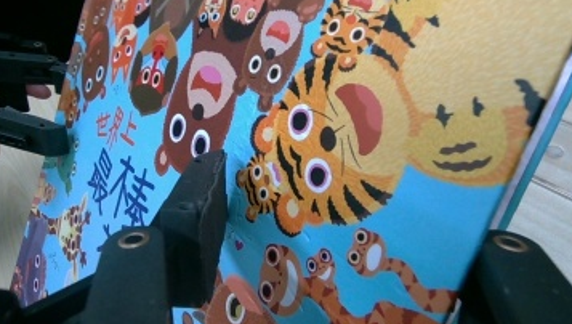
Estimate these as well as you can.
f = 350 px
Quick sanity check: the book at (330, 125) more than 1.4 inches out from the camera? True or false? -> true
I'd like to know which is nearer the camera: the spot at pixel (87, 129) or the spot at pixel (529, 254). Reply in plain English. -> That would be the spot at pixel (529, 254).
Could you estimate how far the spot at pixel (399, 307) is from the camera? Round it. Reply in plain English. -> I'd estimate 3 inches.
